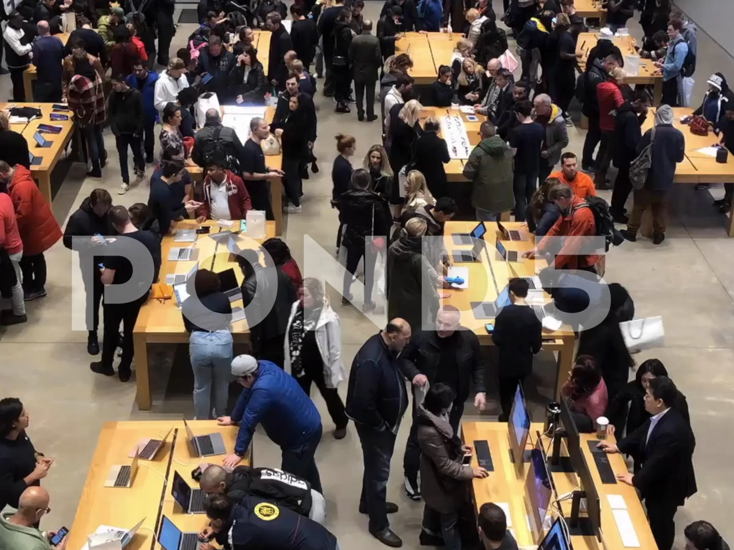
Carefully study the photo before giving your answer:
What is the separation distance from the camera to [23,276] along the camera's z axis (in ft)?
33.8

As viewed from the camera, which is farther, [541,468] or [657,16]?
[657,16]

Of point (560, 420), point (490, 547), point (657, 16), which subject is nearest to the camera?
point (490, 547)

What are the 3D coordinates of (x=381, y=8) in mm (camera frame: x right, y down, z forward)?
(264, -4786, 20001)

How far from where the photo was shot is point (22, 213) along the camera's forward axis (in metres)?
9.55

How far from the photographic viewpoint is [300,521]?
5.72 metres

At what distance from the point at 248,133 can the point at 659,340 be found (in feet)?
17.9

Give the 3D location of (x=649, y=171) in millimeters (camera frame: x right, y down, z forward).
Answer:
(2829, -1039, 11204)

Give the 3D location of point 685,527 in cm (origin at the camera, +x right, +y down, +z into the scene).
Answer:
(202, 160, 708)

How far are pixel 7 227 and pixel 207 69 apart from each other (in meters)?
4.30

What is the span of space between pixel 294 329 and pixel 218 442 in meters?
1.14

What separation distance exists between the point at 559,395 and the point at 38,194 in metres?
4.79

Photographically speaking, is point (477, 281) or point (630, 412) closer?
point (630, 412)

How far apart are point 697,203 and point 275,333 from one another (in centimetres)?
646

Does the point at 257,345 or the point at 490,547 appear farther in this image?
the point at 257,345

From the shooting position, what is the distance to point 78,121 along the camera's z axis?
1234 cm

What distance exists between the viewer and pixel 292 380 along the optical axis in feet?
22.9

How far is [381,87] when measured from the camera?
15.2 m

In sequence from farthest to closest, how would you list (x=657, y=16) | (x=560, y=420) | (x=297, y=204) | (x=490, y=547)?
(x=657, y=16) > (x=297, y=204) > (x=560, y=420) > (x=490, y=547)

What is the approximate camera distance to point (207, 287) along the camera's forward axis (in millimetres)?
7694

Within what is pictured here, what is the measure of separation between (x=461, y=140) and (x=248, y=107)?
252 cm

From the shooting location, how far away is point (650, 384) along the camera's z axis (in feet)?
21.9

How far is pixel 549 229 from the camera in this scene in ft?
31.7
